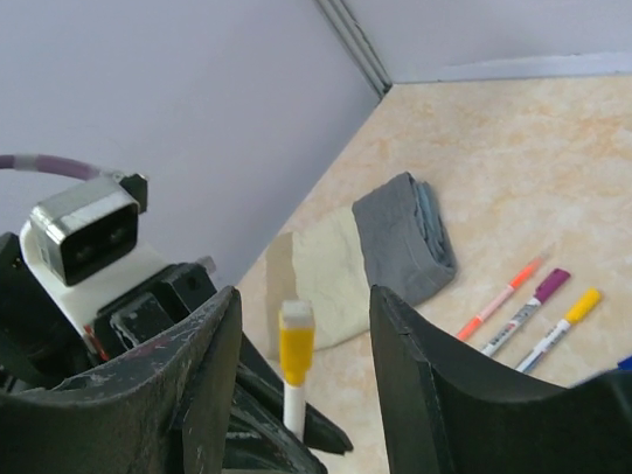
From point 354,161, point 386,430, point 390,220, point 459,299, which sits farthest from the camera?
point 354,161

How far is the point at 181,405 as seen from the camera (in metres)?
0.080

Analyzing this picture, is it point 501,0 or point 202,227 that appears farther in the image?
point 202,227

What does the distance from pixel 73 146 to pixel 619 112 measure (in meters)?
0.738

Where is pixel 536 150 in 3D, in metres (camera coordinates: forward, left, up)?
(0.581, -0.283, 0.112)

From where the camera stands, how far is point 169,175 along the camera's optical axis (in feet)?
2.520

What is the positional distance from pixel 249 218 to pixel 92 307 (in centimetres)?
65.1

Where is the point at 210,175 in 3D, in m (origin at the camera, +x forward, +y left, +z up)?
(0.808, 0.185, 0.108)

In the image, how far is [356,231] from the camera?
0.642 meters

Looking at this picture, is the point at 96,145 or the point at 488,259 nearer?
the point at 488,259

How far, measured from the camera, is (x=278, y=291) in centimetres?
66.9

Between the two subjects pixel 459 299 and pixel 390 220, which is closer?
pixel 459 299

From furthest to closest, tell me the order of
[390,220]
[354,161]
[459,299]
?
1. [354,161]
2. [390,220]
3. [459,299]

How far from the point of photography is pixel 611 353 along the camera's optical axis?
392 millimetres

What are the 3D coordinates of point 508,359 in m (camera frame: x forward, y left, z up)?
(0.443, -0.188, -0.119)

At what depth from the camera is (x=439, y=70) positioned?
2.705 feet

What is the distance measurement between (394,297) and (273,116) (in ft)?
2.505

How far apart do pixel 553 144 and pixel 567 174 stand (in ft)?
0.194

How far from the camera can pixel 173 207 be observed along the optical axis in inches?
30.89

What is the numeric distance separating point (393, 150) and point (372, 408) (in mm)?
435

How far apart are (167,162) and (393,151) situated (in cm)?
37.7

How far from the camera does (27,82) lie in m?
0.628

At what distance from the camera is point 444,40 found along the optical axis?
2.527 ft
